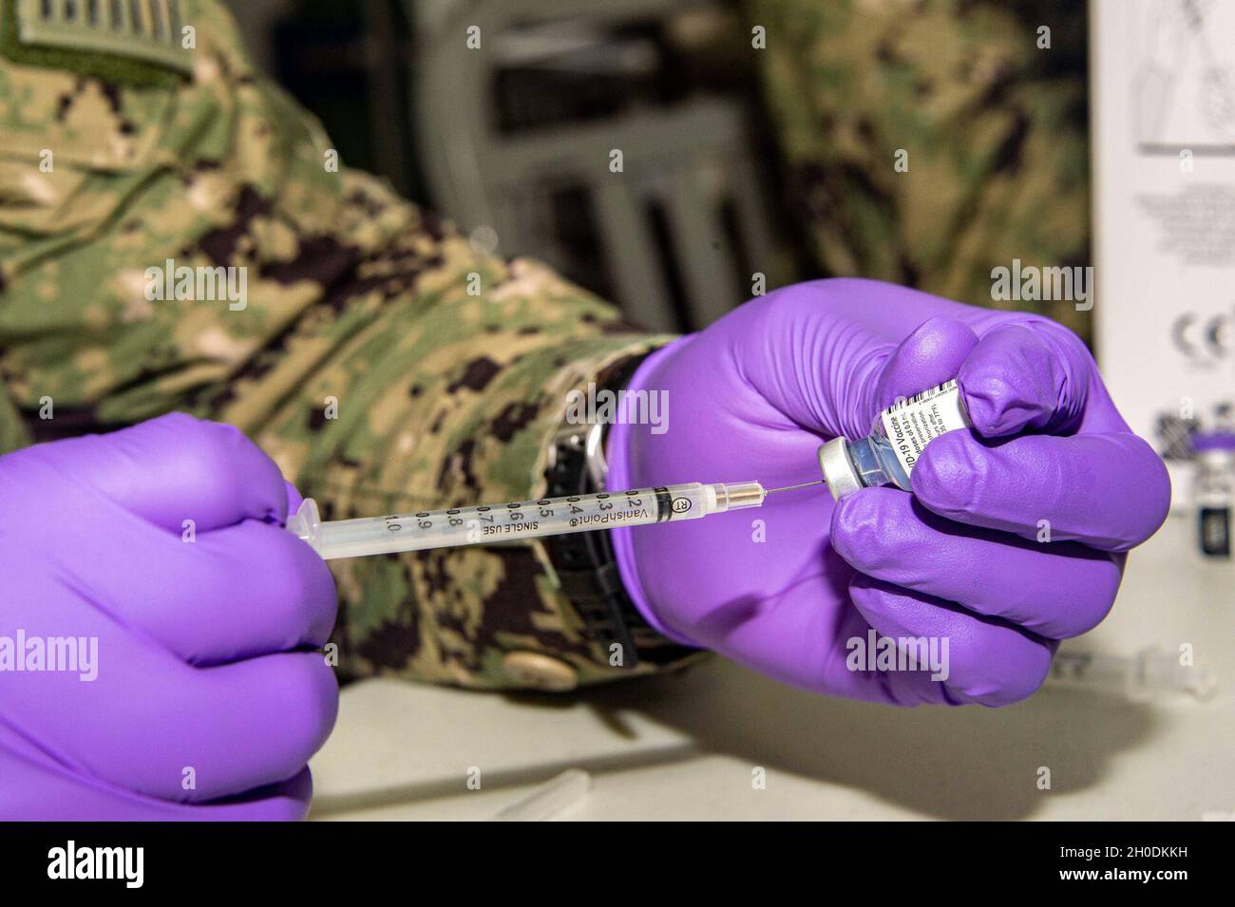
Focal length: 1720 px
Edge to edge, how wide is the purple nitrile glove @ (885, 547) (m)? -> 0.108
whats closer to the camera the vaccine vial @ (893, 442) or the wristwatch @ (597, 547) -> vaccine vial
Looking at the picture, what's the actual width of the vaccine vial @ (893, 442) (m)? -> 0.015
